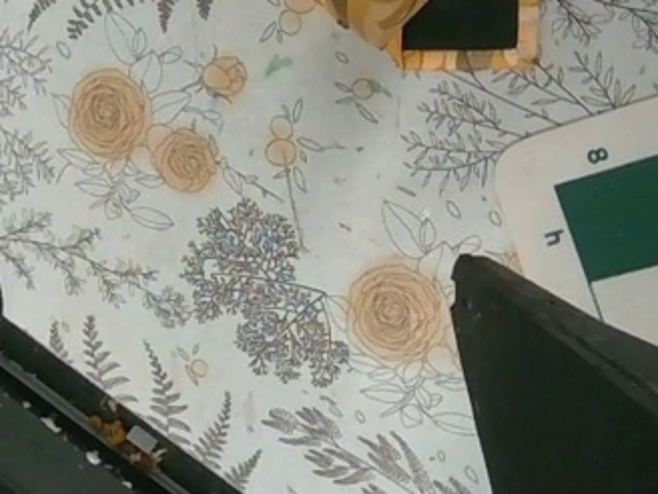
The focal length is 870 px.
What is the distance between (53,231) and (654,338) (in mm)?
251

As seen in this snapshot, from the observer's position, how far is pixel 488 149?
1.078 feet

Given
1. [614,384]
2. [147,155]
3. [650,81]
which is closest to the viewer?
[614,384]

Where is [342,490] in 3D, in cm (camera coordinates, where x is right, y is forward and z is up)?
(0.4, 37.3, -10.0)

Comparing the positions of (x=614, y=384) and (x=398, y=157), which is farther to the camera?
(x=398, y=157)

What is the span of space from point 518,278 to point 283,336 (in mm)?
240

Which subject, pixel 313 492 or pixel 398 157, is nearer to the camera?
pixel 398 157

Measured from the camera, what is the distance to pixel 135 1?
35.3cm

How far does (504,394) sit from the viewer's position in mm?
128

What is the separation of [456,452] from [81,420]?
0.182 m

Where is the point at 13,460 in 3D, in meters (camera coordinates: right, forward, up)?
(-0.154, 0.417, -0.104)

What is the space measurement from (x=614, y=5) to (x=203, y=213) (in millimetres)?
177

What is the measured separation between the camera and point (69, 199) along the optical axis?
0.381 meters

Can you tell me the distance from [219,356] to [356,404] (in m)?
0.061

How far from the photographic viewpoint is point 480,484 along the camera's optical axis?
357 millimetres

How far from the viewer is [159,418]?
391mm

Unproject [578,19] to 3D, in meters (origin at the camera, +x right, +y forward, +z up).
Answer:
(0.087, 0.311, 0.081)

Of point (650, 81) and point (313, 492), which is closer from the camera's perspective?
point (650, 81)

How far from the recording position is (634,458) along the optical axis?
0.293 feet

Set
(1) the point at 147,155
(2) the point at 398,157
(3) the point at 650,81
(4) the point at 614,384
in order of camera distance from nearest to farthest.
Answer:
(4) the point at 614,384, (3) the point at 650,81, (2) the point at 398,157, (1) the point at 147,155

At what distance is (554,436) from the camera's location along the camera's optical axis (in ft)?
0.360

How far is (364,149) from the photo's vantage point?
1.118ft

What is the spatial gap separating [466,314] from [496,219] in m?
0.191
